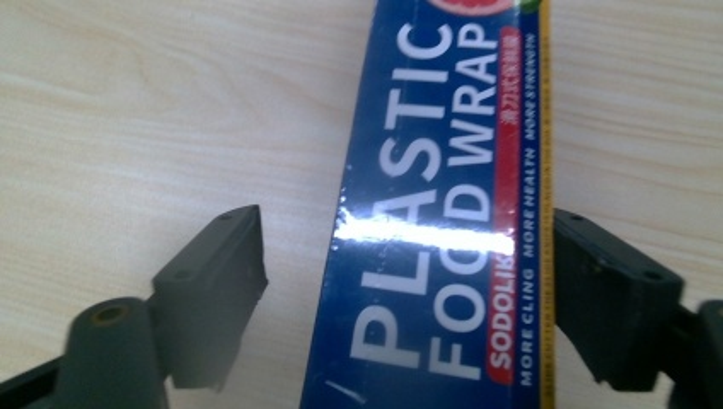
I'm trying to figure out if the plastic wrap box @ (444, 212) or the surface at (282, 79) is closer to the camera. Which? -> plastic wrap box @ (444, 212)
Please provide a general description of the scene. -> A blue box of plastic food wrap with white lettering lies on a light wood-grain surface. Dark gripper fingers are positioned on either side of the box, and a bright reflection crosses its glossy face.
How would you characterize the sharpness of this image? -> Slightly soft and blurry.
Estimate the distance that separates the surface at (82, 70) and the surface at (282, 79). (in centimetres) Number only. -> 8.4
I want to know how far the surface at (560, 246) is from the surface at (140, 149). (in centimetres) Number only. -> 14.7
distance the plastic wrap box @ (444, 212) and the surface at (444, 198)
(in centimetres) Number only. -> 0.3
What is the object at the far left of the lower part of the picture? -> It is a dark grey finger of the gripper.
